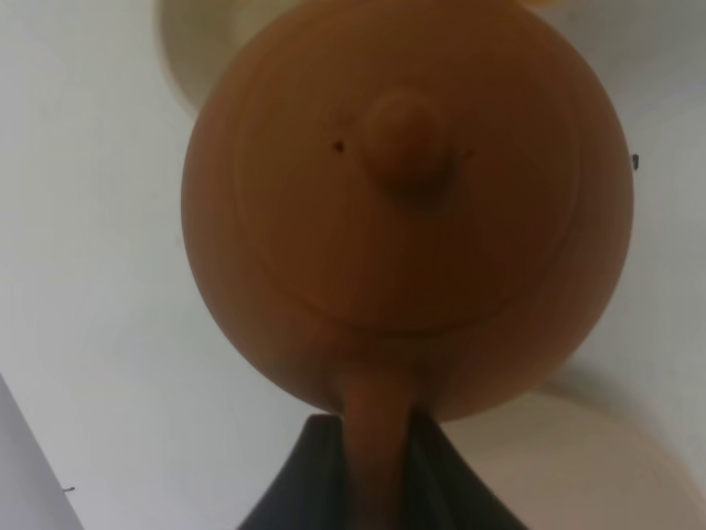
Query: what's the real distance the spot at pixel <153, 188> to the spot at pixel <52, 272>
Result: approx. 0.060 metres
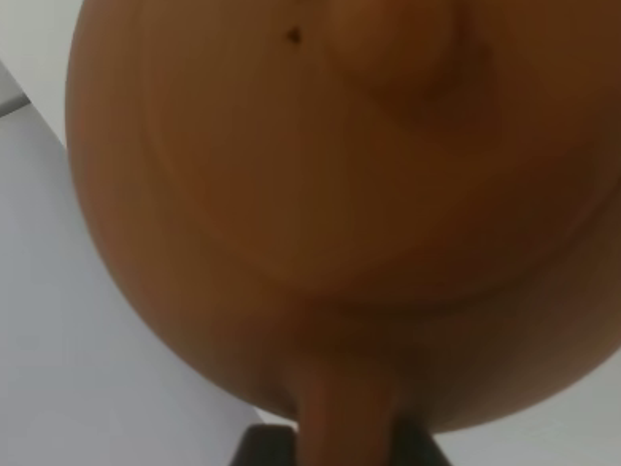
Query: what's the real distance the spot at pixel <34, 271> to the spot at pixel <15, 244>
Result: approx. 0.011 metres
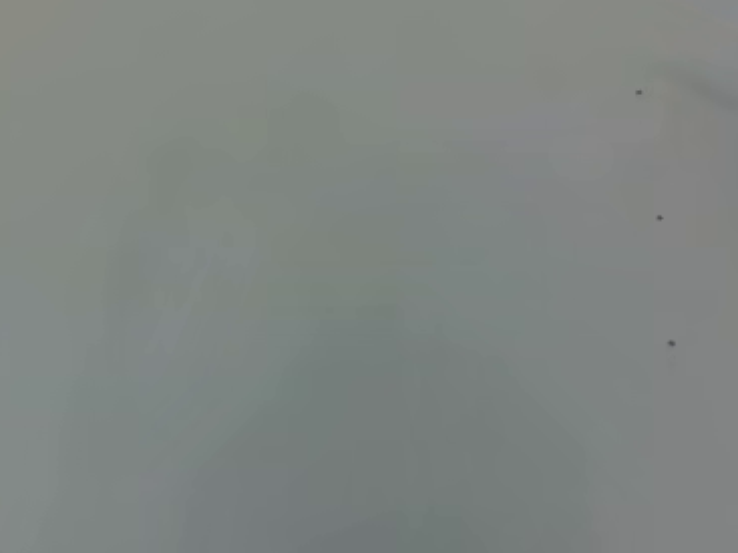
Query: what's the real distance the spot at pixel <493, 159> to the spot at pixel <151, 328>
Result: approx. 0.152 metres
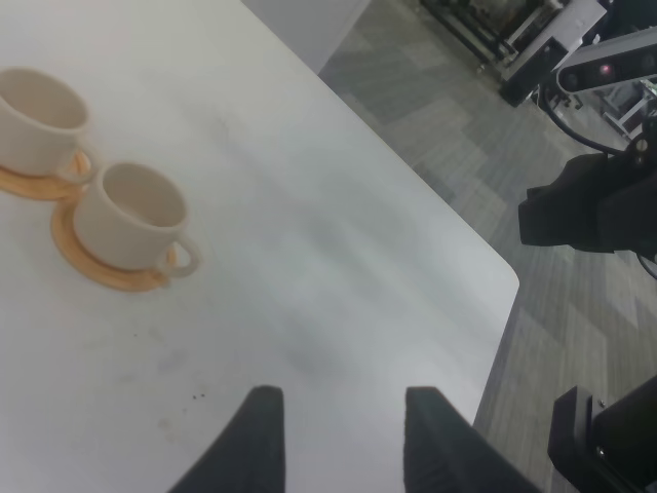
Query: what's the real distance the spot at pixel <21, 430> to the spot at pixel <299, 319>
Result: approx. 0.179 metres
